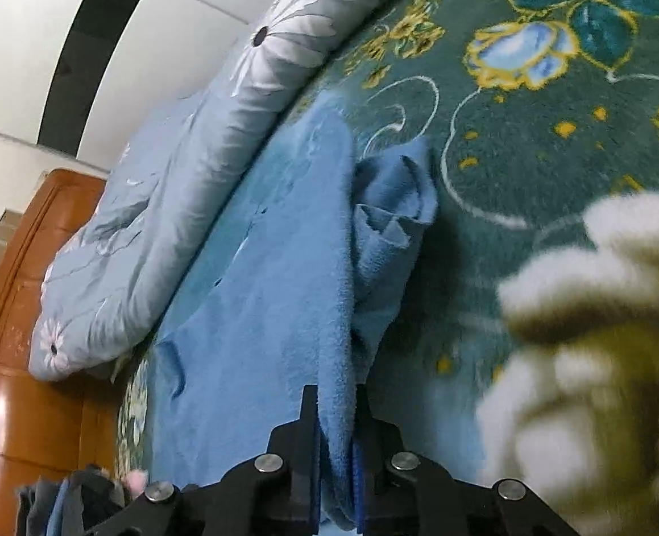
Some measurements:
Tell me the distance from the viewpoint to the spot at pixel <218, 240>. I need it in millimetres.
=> I'd estimate 482 millimetres.
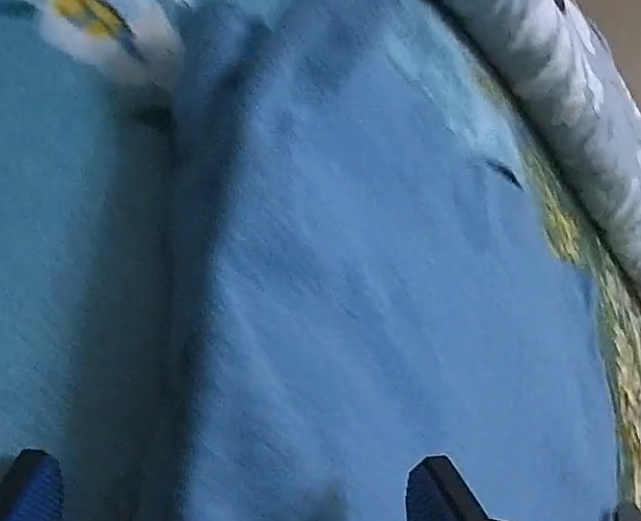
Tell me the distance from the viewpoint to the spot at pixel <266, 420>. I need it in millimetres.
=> I'd estimate 129 millimetres.
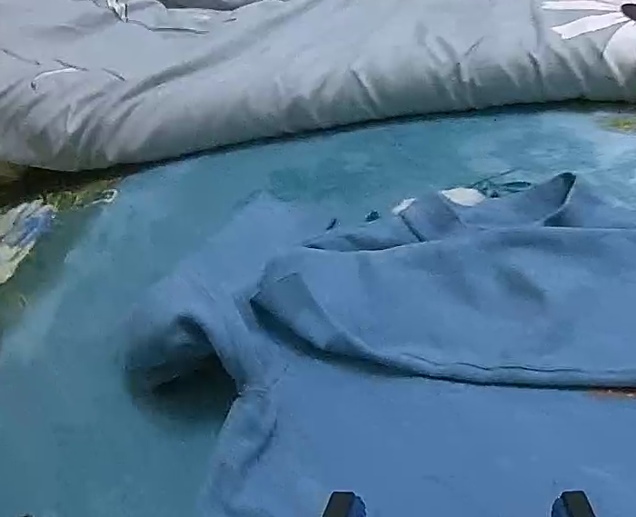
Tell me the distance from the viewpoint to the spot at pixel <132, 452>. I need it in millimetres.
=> I'd estimate 303 millimetres.
